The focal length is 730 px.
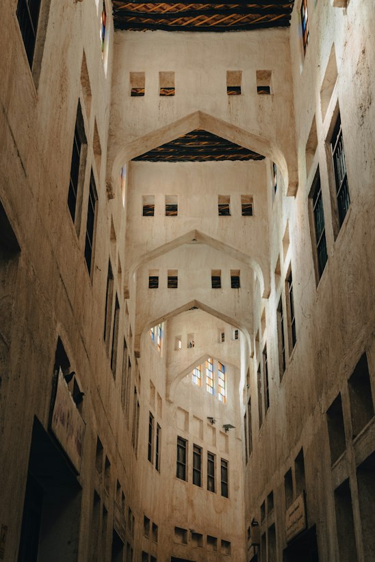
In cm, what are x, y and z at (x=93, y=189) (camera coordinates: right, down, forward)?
(-160, -156, 1248)

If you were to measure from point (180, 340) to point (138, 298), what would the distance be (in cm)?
758

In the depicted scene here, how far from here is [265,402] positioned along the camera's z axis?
18287 millimetres

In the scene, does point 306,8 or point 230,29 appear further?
point 230,29

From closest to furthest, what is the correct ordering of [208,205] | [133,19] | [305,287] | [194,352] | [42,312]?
[42,312] → [305,287] → [133,19] → [208,205] → [194,352]

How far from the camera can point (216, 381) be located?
32574 mm

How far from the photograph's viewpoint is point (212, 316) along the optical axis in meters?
29.6

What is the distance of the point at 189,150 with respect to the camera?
62.1 ft

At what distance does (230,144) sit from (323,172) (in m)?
7.65

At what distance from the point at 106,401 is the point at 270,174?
752 cm

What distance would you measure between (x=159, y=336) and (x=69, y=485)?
17.6 metres

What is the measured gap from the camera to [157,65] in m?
15.6

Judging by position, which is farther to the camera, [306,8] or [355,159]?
[306,8]

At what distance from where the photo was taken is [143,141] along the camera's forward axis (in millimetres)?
15057

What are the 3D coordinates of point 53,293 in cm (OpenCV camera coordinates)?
(-156, 15, 857)

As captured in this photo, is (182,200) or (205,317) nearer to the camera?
(182,200)

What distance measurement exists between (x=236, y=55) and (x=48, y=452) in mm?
10160

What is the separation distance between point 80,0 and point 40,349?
16.7 feet

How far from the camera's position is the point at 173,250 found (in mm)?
22626

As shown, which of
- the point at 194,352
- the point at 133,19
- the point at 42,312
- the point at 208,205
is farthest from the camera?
the point at 194,352

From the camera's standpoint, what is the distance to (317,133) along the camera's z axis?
12.0 m

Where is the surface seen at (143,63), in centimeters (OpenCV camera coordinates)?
(-94, -463, 1556)

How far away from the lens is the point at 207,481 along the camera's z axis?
30384 millimetres
